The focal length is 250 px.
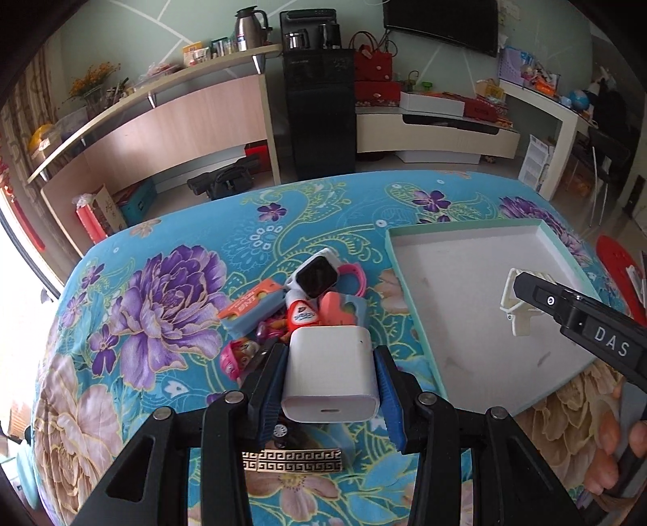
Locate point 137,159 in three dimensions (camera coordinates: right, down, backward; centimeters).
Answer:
(-111.1, -73.5, -98.4)

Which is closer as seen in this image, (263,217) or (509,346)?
(509,346)

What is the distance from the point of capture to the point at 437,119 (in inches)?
43.04

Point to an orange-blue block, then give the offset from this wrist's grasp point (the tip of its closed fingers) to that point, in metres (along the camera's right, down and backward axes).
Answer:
(251, 308), offset (-0.072, -0.013, -0.096)

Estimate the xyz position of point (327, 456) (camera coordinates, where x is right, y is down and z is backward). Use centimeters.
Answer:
(0.0, 12.5, -15.1)

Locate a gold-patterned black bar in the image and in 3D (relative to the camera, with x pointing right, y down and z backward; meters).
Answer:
(291, 461), at (-0.027, 0.130, -0.148)

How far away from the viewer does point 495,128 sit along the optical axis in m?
1.138

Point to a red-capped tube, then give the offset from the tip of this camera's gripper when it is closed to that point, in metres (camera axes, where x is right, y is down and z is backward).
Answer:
[301, 316], offset (-0.021, -0.010, -0.067)

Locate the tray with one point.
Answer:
[401,273]

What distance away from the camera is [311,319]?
0.195 m

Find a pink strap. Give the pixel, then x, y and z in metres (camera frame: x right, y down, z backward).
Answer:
[362,278], at (0.035, -0.008, -0.256)

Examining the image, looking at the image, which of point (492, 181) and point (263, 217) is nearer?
point (263, 217)

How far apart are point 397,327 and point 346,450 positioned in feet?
0.405

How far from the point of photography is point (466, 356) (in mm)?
202

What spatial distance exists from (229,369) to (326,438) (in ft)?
0.317

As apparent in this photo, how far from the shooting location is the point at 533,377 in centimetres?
17.5

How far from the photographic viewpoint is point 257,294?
242mm

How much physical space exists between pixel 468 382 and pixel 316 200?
30.8 cm

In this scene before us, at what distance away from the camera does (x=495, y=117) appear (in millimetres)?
1149

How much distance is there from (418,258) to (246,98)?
4.106 feet

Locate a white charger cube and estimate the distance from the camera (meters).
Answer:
[330, 374], 0.100 meters

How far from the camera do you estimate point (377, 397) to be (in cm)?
9.6

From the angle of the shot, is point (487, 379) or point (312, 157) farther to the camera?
point (312, 157)
